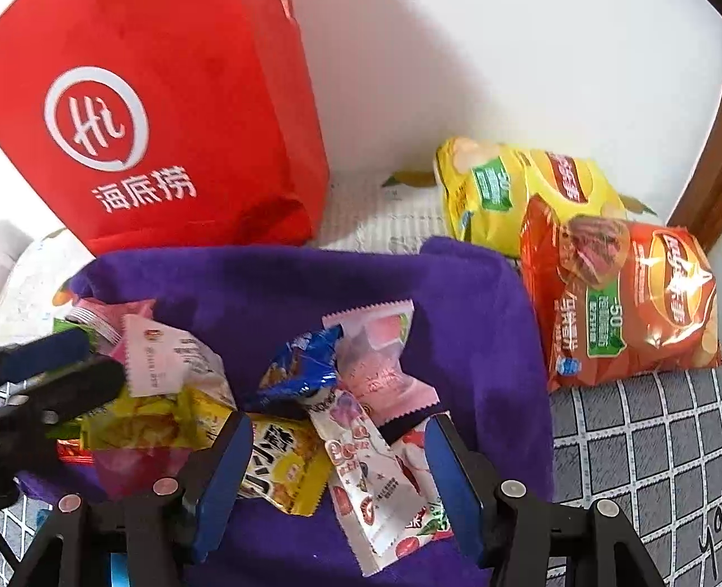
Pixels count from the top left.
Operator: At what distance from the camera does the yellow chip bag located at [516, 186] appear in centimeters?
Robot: The estimated depth of the yellow chip bag located at [516, 186] from the camera is 22.3 cm.
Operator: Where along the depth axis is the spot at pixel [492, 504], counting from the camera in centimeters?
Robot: The spot at pixel [492, 504] appears at a camera distance of 6.4 cm.
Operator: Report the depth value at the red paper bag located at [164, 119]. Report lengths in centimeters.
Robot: The red paper bag located at [164, 119] is at a depth of 15.4 cm.
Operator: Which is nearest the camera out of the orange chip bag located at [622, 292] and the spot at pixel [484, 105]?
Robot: Looking at the orange chip bag located at [622, 292] and the spot at pixel [484, 105], what sits nearer the lens is the orange chip bag located at [622, 292].
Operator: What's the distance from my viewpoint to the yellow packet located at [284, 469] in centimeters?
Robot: Looking through the camera, the yellow packet located at [284, 469] is about 13.8 cm away.
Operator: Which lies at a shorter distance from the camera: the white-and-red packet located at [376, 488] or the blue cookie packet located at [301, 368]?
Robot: Of the white-and-red packet located at [376, 488] and the blue cookie packet located at [301, 368], nearest the camera position is the white-and-red packet.
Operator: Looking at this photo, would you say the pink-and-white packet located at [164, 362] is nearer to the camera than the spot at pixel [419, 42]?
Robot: Yes
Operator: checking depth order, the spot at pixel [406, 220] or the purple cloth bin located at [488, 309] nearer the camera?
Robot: Between the spot at pixel [406, 220] and the purple cloth bin located at [488, 309], the one more in the foreground is the purple cloth bin located at [488, 309].
